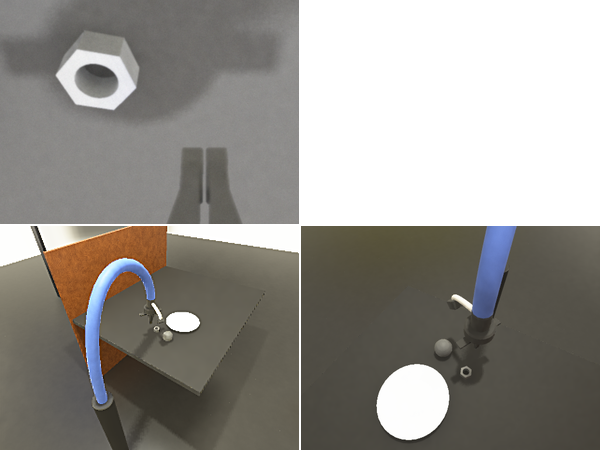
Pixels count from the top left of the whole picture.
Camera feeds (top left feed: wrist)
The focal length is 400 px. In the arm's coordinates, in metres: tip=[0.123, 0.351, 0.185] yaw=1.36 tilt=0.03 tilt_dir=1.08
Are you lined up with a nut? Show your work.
Nut: pixel (92, 84)
Spot straight below the gripper: (198, 17)
Offset right in the image ~ -0.053 m
Offset up in the image ~ -0.033 m
Image right, in the arm's axes = (cos(yaw), sin(yaw)) = (cos(1.36), sin(1.36)) = (0.209, 0.978)
Image up, in the arm's axes = (-sin(yaw), cos(yaw)) = (-0.978, 0.209)
Move = offset right * image right + offset up * image up = -0.053 * (0.209, 0.978) + (-0.033) * (-0.978, 0.209) = (0.021, -0.059) m
Target = tip + move = (0.123, 0.351) + (0.021, -0.059) = (0.144, 0.292) m
Distance to move = sqrt(0.021**2 + (-0.059)**2) = 0.063 m
Lined up (within 0.02 m)? 0.063 >= 0.02, so no
